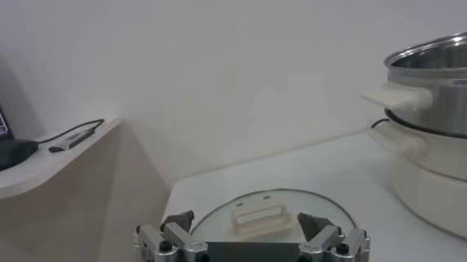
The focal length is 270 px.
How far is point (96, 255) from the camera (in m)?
0.817
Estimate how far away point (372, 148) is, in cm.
60.6
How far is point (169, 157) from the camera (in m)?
0.715
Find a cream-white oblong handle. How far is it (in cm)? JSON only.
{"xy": [395, 96], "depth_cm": 32.4}
